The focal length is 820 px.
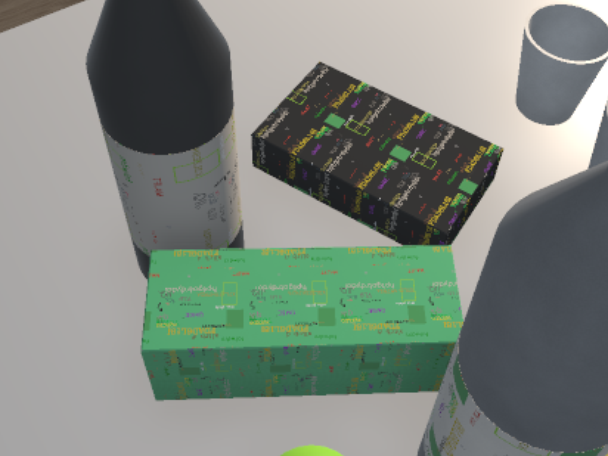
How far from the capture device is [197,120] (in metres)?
0.438

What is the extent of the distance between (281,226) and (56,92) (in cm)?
22.8

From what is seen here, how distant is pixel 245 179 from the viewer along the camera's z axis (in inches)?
24.95

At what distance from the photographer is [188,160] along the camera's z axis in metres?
0.459

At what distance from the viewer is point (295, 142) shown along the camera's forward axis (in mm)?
605

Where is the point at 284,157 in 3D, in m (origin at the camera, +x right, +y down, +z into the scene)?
(-0.015, -0.052, 0.607)

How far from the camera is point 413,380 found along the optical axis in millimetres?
518

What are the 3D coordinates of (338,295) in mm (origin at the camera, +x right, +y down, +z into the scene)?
(21, 41, 495)

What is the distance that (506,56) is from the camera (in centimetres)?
72.0

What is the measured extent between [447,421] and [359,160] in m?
0.240

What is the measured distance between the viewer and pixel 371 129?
61.4 cm

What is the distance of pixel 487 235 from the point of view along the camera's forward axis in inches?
23.90

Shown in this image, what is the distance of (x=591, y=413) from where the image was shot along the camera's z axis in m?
0.318

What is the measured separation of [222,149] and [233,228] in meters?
0.083

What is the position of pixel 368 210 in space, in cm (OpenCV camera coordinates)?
(4.6, -1.3, 59.3)
